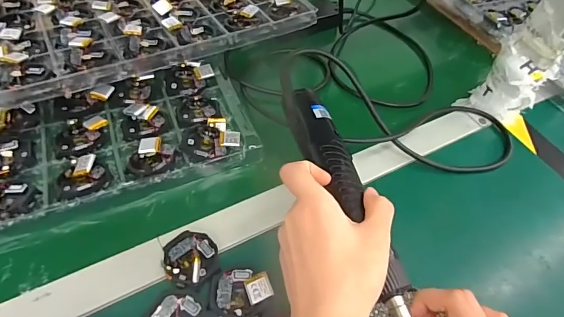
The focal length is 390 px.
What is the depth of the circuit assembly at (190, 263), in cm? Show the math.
Edges: (188, 230), (188, 288)
Actual size ≈ 5.2 cm
Size in the image = 288 - 230 = 58 px
Distance from the camera = focal length · actual size / size in the image = 390 · 5.2 / 58 = 35.0 cm
